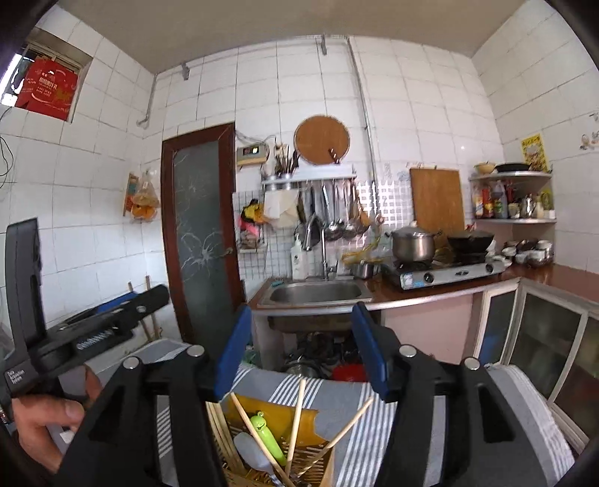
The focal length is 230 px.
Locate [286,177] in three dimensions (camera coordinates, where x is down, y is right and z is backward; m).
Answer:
(-0.426, -0.083, -1.376)

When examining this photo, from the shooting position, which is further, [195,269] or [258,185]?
[195,269]

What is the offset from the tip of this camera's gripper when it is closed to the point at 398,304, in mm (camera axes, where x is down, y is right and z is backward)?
(209, 418, -770)

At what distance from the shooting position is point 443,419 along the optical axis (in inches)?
10.21

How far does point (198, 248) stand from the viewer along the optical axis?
1.580m

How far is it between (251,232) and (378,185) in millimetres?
870

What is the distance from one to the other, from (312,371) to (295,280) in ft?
1.845

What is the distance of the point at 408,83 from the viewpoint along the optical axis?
1338 mm

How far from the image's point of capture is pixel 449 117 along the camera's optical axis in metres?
1.338

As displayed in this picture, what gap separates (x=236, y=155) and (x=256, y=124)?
0.872 feet

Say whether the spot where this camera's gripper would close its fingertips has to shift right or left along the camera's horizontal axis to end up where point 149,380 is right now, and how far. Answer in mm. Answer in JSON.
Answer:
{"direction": "left", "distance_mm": 56}

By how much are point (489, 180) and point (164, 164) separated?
251.2cm

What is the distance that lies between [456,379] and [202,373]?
0.095 meters

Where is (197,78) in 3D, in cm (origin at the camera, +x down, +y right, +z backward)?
(-142.7, -86.8, -142.7)

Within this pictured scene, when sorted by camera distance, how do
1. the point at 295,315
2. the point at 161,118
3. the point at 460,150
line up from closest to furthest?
the point at 295,315, the point at 460,150, the point at 161,118

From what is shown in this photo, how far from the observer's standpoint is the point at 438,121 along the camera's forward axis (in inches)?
53.15

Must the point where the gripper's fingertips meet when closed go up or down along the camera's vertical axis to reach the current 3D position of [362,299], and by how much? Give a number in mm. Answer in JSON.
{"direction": "down", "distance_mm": 197}

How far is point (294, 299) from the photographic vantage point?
43.53 inches

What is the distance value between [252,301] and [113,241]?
1.161 m

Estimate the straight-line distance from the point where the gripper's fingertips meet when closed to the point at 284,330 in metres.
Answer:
0.993

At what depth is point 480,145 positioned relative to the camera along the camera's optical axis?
1333 millimetres

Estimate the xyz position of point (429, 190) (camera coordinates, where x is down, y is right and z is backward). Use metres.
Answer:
(-0.386, 0.898, -1.382)

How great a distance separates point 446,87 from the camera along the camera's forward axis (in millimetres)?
1309

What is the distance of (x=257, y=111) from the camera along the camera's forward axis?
1.435 metres

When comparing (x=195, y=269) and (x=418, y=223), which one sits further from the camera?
(x=195, y=269)

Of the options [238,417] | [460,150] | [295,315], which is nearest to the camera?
[238,417]
